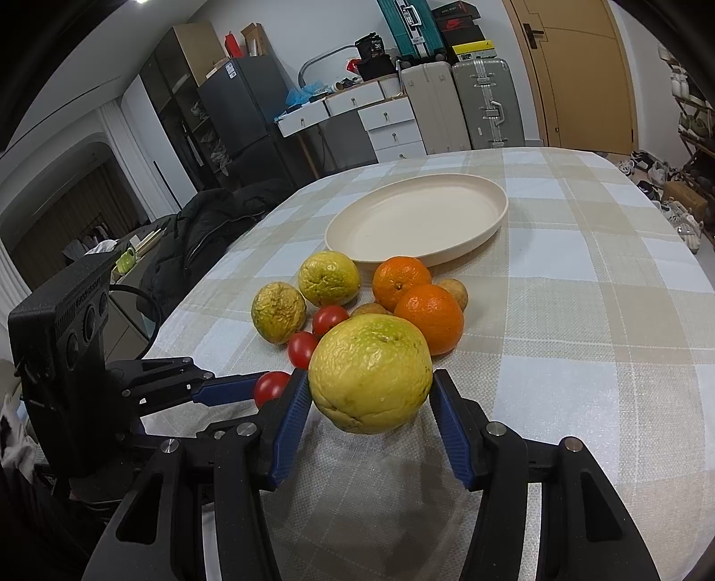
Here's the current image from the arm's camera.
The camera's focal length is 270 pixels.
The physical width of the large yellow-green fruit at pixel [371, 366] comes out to 5.3 centimetres.
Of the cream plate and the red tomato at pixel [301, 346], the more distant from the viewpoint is the cream plate.
